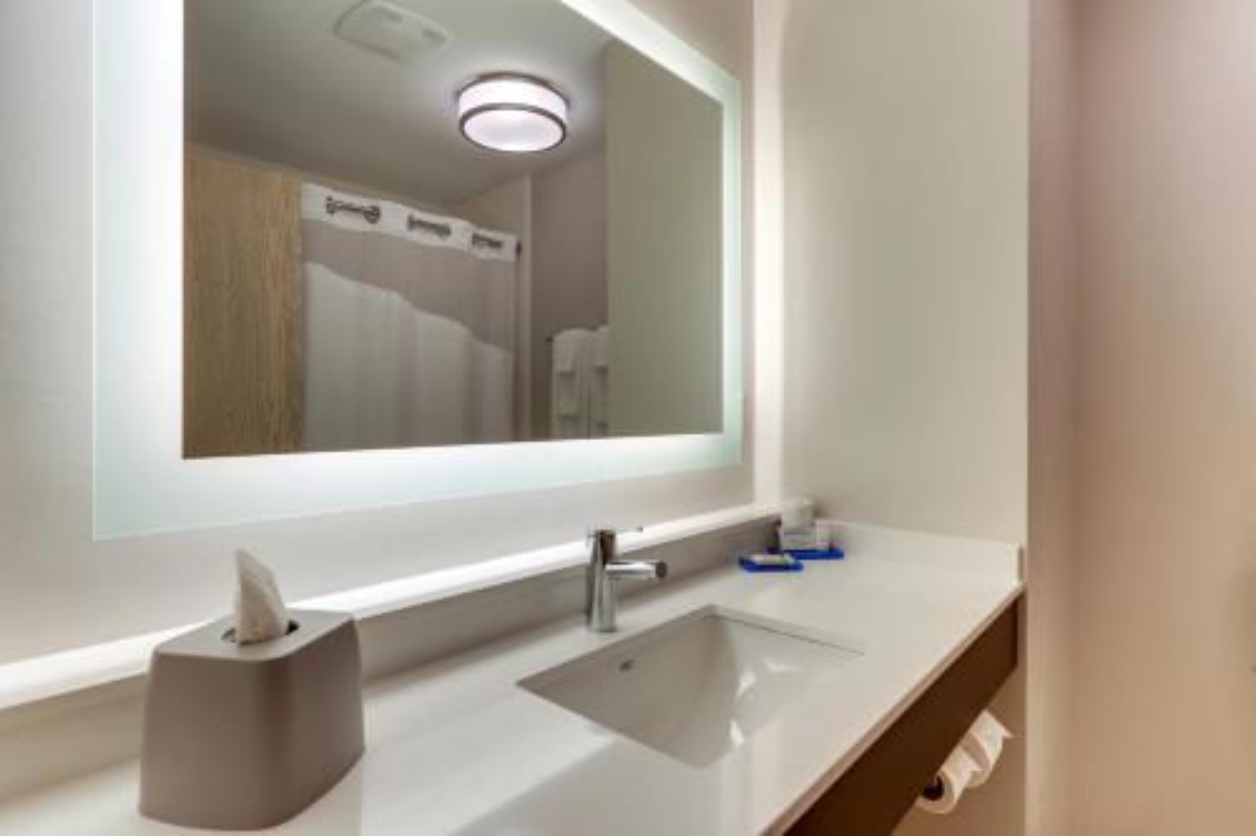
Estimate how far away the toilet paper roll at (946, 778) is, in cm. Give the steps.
Endpoints: (970, 755), (929, 812)
Real size ~ 11.3 cm
Size in the image = sqrt((970 - 929)**2 + (812 - 755)**2) = 70 px
Focal length ~ 620 px
Distance from the camera = focal length * real size / size in the image = 620 * 11.3 / 70 = 100.1 cm
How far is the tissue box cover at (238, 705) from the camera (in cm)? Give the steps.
Endpoints: (143, 719), (363, 719)
Real size ~ 17.4 cm
Size in the image = 363 - 143 = 220 px
Distance from the camera = focal length * real size / size in the image = 620 * 17.4 / 220 = 49.0 cm
